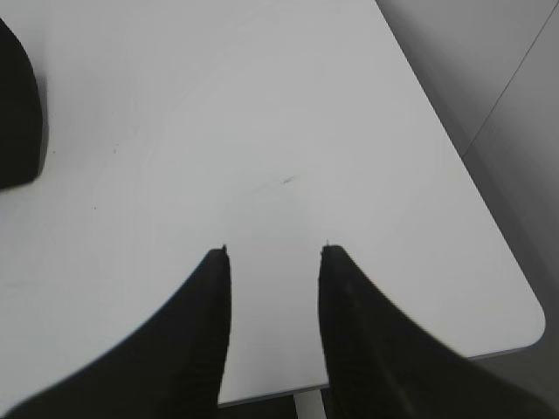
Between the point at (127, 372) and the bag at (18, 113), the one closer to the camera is the point at (127, 372).
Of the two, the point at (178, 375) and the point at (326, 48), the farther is the point at (326, 48).
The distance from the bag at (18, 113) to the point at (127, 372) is 37.2 cm.
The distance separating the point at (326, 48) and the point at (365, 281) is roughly 43.0 cm.
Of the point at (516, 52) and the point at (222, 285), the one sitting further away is the point at (516, 52).
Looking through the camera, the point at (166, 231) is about 35.6 cm away.
